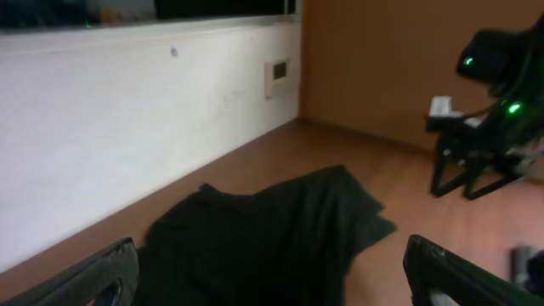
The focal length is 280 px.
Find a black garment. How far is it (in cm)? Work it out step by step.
Pixel: (261, 249)
Endpoints: (148, 236), (384, 236)
Size in the image = 384 − 148 = 236 px
Actual size ≈ 48.3 cm
Distance from the camera = focal length × actual size ÷ size in the image = 280 × 48.3 ÷ 236 = 57.3 cm
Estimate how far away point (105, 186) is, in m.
0.61
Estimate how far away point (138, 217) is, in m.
0.61
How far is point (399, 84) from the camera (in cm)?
91.4
